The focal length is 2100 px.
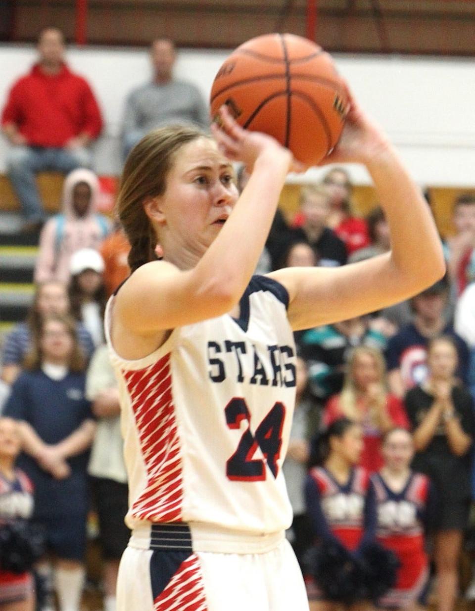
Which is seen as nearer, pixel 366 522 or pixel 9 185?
pixel 366 522

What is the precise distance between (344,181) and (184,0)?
8249mm

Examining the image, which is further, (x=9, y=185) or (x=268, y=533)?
(x=9, y=185)

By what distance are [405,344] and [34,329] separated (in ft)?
8.14

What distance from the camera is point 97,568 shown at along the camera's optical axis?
1404 centimetres

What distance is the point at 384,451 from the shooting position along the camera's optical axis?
12.8 metres

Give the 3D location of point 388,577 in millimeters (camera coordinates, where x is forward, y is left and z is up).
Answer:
(12211, -878, -1578)

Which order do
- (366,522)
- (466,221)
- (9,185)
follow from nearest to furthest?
(366,522), (466,221), (9,185)

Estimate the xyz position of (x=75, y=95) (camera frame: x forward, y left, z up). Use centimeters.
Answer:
(1941, 150, 194)

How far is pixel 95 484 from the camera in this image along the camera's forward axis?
42.1ft

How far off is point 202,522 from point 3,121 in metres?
14.5

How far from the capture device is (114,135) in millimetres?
20291

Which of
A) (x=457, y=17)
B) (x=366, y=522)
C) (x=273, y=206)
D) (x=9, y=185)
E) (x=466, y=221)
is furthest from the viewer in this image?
(x=457, y=17)

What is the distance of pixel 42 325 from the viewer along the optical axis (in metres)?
13.2

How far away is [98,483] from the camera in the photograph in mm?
12743

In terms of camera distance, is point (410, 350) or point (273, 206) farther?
point (410, 350)

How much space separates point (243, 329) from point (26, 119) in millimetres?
14068

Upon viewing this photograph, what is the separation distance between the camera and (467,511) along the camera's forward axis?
43.1ft

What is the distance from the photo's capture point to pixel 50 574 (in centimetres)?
1255

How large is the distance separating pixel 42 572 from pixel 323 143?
7351 mm

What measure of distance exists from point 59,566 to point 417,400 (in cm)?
248

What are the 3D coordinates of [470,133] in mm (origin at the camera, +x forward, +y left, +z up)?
(20999, -2326, 1720)

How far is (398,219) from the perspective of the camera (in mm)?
5563
